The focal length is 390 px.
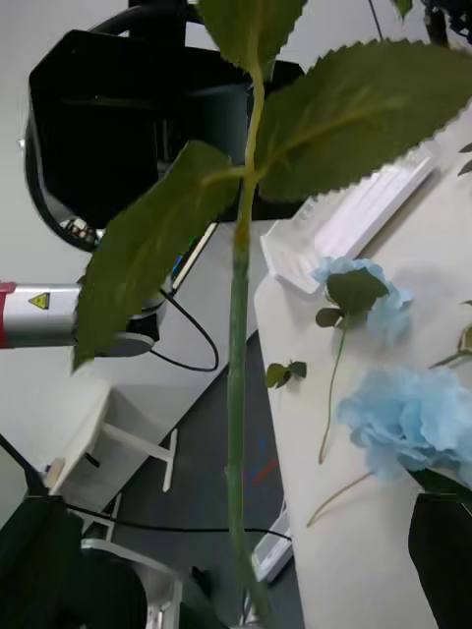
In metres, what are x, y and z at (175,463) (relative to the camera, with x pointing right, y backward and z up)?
(-0.444, -3.085, -1.182)

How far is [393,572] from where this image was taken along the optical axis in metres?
0.390

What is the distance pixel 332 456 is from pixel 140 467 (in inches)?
137.85

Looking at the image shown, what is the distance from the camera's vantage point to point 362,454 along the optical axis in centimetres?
50.4

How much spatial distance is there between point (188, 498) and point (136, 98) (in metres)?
2.784

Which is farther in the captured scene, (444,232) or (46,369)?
(46,369)

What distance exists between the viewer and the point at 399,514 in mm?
416

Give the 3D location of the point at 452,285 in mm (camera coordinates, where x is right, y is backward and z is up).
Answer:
(299, -518, 41)

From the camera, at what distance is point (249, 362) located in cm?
288.8

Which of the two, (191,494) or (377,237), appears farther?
(191,494)

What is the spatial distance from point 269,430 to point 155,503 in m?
1.442

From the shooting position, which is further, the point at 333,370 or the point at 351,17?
the point at 351,17

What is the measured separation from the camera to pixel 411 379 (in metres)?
0.375

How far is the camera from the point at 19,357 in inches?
114.24

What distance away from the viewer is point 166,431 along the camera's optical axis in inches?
135.59

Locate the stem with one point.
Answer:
(237, 393)

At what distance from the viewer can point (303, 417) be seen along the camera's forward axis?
0.657 m

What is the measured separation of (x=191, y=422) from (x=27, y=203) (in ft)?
6.653
